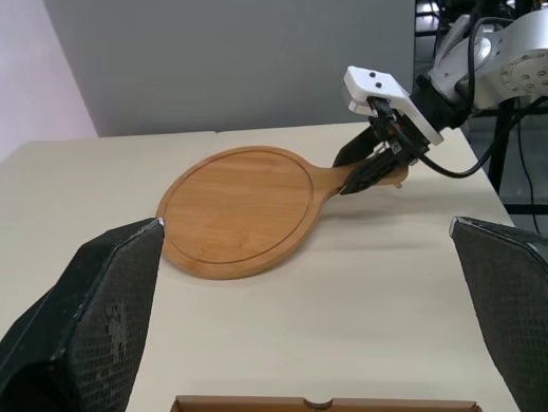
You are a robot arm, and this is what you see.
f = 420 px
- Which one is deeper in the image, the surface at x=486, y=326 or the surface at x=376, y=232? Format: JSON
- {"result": "surface at x=376, y=232"}
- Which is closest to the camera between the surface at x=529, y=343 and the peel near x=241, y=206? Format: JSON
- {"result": "surface at x=529, y=343"}
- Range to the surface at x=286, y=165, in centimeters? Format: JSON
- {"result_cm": 51.6}
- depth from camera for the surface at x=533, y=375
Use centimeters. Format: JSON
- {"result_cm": 7.2}
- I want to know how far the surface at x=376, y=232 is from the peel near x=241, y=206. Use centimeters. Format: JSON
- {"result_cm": 15.4}
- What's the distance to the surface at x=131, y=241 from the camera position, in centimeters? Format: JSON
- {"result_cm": 7.9}
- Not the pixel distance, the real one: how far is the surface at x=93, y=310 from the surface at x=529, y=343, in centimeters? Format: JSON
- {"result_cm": 7.3}
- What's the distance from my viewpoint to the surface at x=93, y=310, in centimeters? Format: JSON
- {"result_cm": 6.3}
